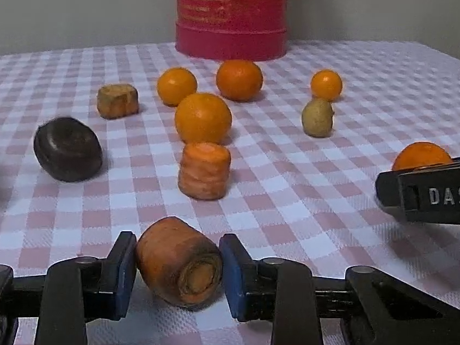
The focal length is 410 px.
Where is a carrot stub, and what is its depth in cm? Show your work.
Location: (179, 270)
Endpoints: (159, 298), (202, 233)
Span in the image = sqrt((202 - 159)^2 + (298 - 233)^2) = 78 px
Physical span ≈ 2.7 cm
Depth = focal length * physical span / span in the image = 410 * 2.7 / 78 = 14.2 cm
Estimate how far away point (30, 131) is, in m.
0.303
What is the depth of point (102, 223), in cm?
20.2
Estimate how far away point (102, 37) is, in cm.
59.8
